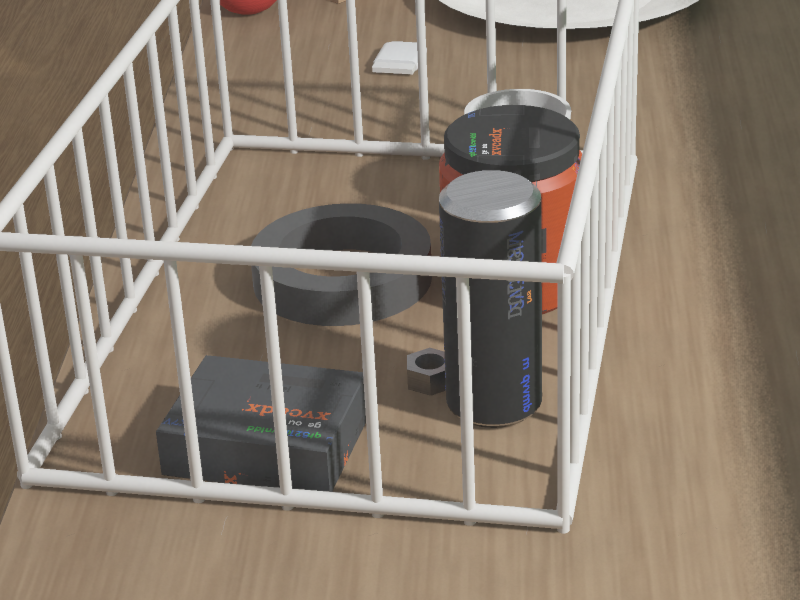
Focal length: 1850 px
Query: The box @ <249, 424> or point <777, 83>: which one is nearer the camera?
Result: box @ <249, 424>
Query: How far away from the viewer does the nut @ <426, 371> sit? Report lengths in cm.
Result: 103.3
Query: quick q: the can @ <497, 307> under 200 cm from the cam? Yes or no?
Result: yes
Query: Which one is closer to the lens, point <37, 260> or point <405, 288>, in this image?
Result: point <405, 288>
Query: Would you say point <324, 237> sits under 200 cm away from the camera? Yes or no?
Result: yes
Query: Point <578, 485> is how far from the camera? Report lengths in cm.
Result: 94.7
